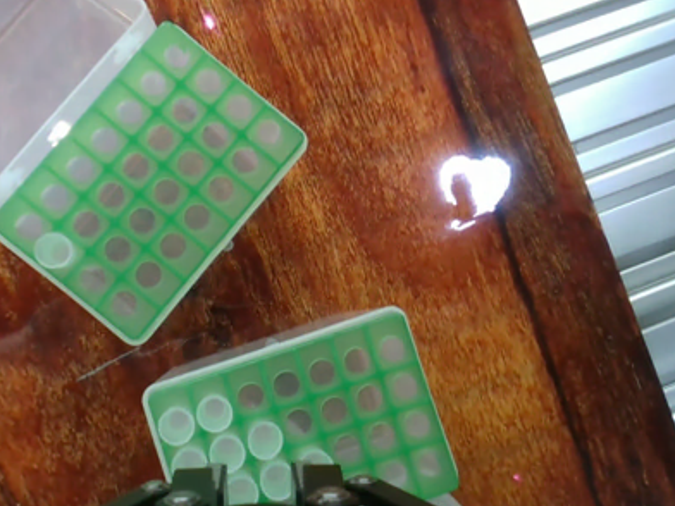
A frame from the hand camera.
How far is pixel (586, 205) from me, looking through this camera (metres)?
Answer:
0.515 m
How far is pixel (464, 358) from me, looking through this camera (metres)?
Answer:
0.495 m
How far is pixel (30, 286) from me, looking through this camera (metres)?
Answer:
0.455 m
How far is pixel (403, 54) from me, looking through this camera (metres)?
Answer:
0.502 m
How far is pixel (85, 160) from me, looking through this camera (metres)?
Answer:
0.335 m
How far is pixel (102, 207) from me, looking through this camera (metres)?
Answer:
0.335 m
